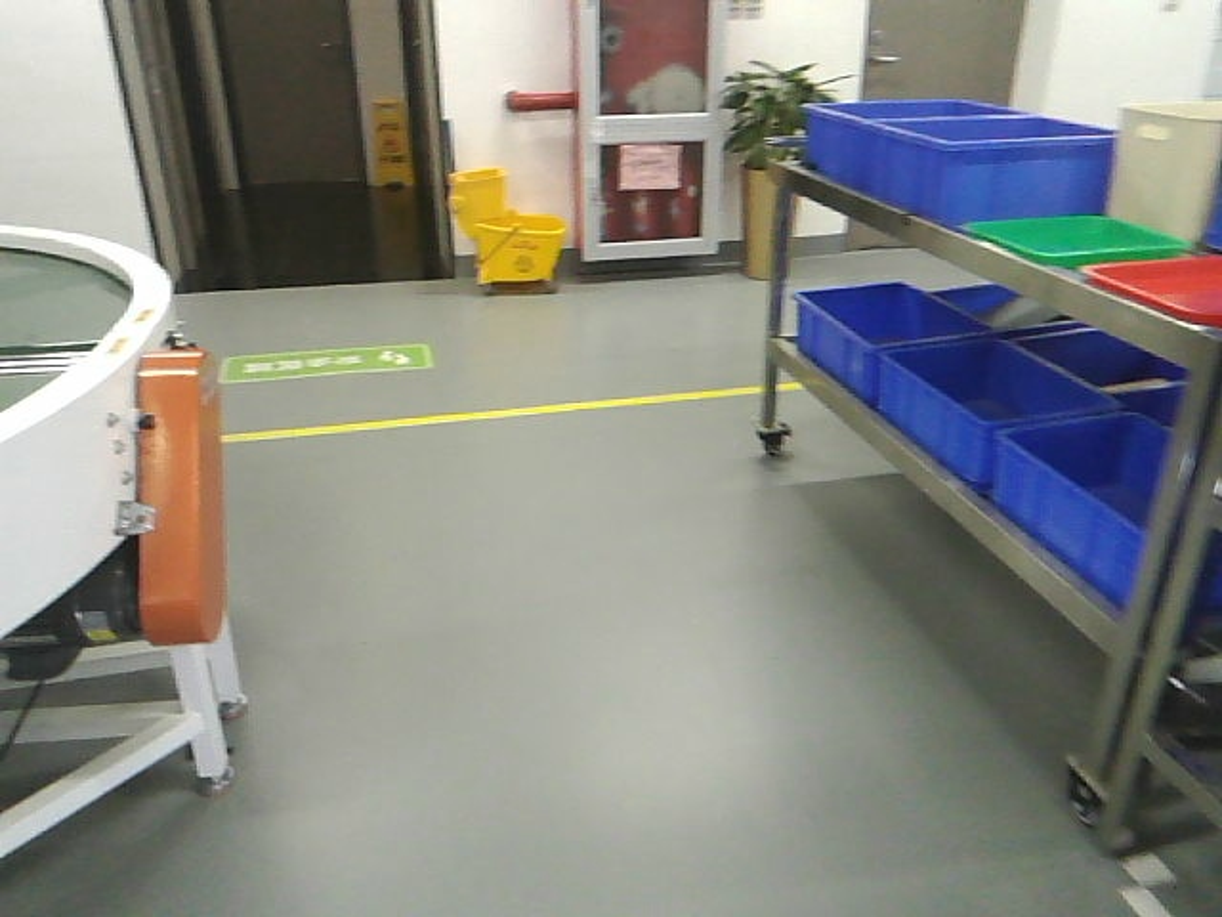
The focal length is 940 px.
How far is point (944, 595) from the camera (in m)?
2.250
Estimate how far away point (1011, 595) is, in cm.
222.8
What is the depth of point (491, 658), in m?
2.054
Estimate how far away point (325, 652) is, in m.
2.066
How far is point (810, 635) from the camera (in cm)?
205.0
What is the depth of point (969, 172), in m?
1.883
